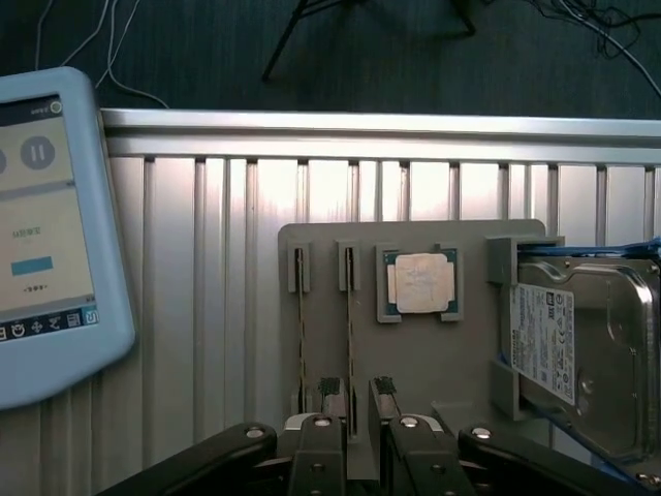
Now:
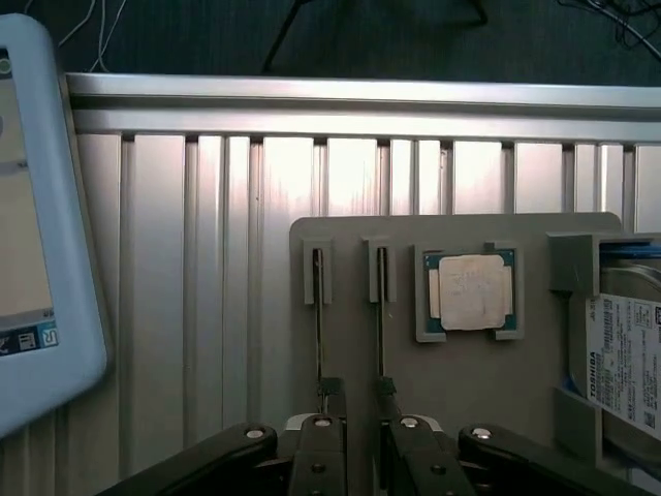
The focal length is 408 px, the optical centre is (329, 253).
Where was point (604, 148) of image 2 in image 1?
[533, 167]
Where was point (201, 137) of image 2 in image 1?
[208, 159]
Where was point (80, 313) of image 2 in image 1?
[114, 298]
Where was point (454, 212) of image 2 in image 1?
[411, 218]
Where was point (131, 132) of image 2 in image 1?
[152, 155]
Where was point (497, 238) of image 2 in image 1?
[443, 240]
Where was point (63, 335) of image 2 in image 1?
[101, 315]
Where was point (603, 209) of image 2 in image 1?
[532, 215]
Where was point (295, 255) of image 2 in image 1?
[282, 253]
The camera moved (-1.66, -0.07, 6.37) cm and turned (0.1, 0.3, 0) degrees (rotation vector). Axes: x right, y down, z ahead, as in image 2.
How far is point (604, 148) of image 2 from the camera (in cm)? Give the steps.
Match in image 1: (533, 167)
Lens distortion: small
Without the rotation = (533, 167) rotated by (-0.1, -0.3, 0) degrees = (530, 168)
Shift in x = 530 − 604 = -74 px
Pixels from centre = 530 − 329 = 201 px
Depth = (focal length × move right − pixels from centre × move ahead) ÷ shift = (408 × (-1.66) − 201 × 6.37) ÷ (-74) = (-677.28 − 1280.37) ÷ (-74) = -1957.65 ÷ (-74) = 26.5 cm
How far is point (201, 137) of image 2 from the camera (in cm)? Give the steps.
Match in image 1: (208, 159)
Lens distortion: small
Without the rotation = (208, 159) rotated by (-0.1, -0.3, 0) degrees = (206, 160)
Shift in y = 160 − 137 = 23 px
Pixels from centre = 160 − 253 = -93 px
Depth = (focal length × move down − pixels from centre × move ahead) ÷ shift = (408 × (-0.07) − (-93) × 6.37) ÷ 23 = (-28.56 − (-592.41)) ÷ 23 = 563.85 ÷ 23 = 24.5 cm
